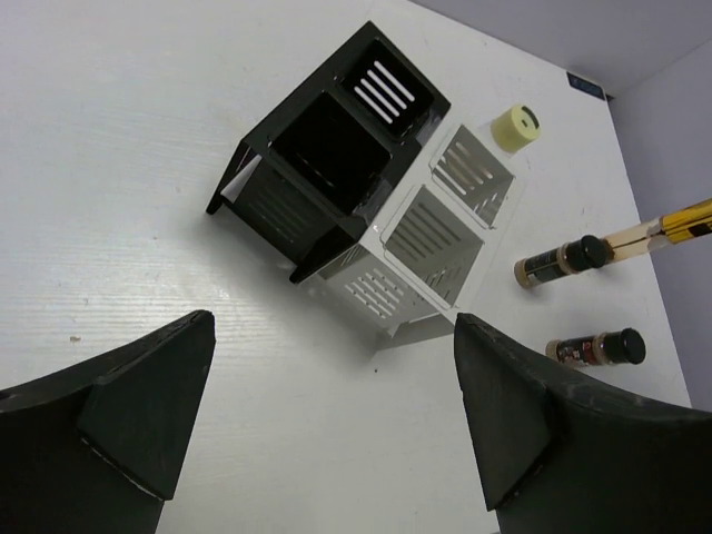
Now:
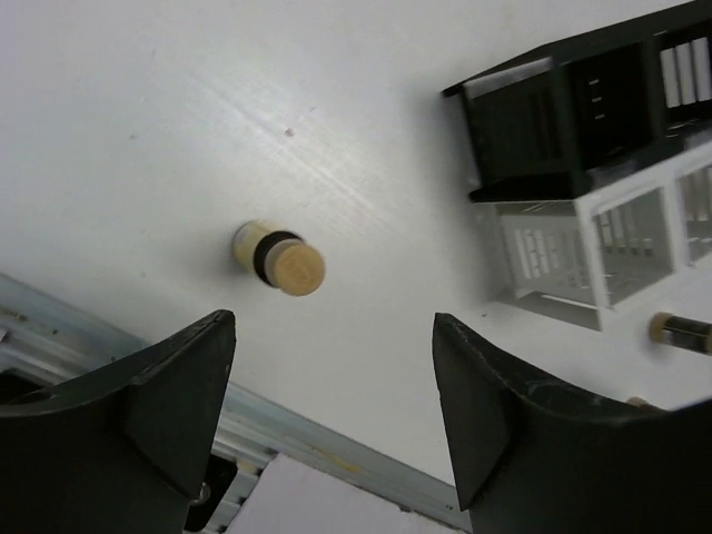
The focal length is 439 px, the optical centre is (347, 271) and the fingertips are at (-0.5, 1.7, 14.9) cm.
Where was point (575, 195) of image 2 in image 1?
[357, 237]
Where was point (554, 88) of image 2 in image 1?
[275, 168]
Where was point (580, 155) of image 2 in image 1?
[335, 205]
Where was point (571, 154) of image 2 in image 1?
[328, 209]
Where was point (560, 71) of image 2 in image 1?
[271, 154]
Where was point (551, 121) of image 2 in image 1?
[296, 192]
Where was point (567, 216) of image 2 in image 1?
[368, 255]
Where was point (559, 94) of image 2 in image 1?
[282, 170]
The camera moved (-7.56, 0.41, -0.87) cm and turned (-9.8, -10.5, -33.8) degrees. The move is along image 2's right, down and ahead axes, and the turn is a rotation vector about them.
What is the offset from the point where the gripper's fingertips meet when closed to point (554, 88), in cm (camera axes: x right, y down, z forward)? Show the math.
Same point in image 1: (275, 168)
Lens distortion: small
Corrected for the turn = (275, 168) rotated by (9.8, 10.5, 33.8) degrees = (446, 88)
Disparity in x = 446 - 554 = -108 px
Pixels from centre = 446 - 347 = 99 px
Depth = (focal length * move right - pixels from centre * move ahead) / disparity = (439 * (-7.56) - 99 * (-0.87)) / (-108) = (-3318.84 - (-86.13)) / (-108) = -3232.71 / (-108) = 29.9 cm
Right of the camera ≈ 14.3 cm
Down from the camera ≈ -12.6 cm
Offset = (right, down, depth) - fingertips = (14.3, -12.6, 29.9) - (-0.5, 1.7, 14.9) = (14.8, -14.3, 15.0) cm
Between the fingers? no
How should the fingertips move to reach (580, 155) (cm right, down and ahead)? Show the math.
Same point in image 1: (335, 205)
Lens distortion: small
Corrected for the turn = (335, 205) rotated by (9.8, 10.5, 33.8) degrees = (477, 156)
Disparity in x = 477 - 580 = -103 px
Pixels from centre = 477 - 347 = 130 px
Depth = (focal length * move right - pixels from centre * move ahead) / disparity = (439 * (-7.56) - 130 * (-0.87)) / (-103) = (-3318.84 - (-113.1)) / (-103) = -3205.74 / (-103) = 31.1 cm
Right of the camera ≈ 16.6 cm
Down from the camera ≈ -8.4 cm
Offset = (right, down, depth) - fingertips = (16.6, -8.4, 31.1) - (-0.5, 1.7, 14.9) = (17.1, -10.1, 16.2) cm
Between the fingers? no
